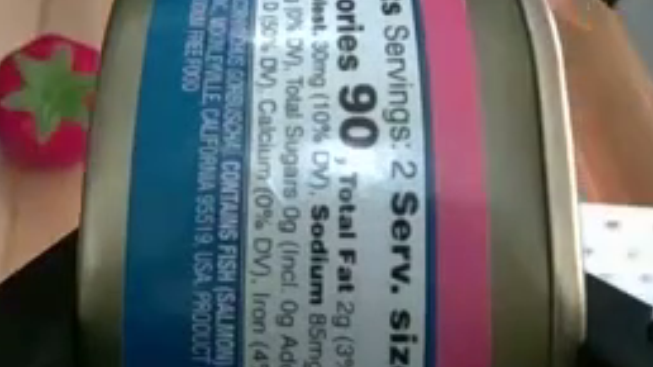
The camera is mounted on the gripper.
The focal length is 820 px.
Is the camera closer to the surface at <611, 64> than to the food can seen at <327, 249>? Yes or no?
No
In the actual world, the food can seen at <327, 249> is how far from the surface at <393, 59>?
1.9 centimetres
For this image, determine the depth of the surface at <393, 59>.
7.7 centimetres
What's the as-the-crow-flies distance from the surface at <239, 315> to the surface at <135, 277>?
1.0 centimetres
How long would a straight line from the surface at <99, 332> to the surface at <69, 59> be?
32.3 centimetres
Along the viewing direction, how far away is the surface at <135, 277>?
7.3 centimetres
Compared with the surface at <239, 315>, is the surface at <79, 67> closer to the camera? Yes or no?
No
How much is the distance from the surface at <611, 64> to the surface at <79, 67>?
30.6 centimetres
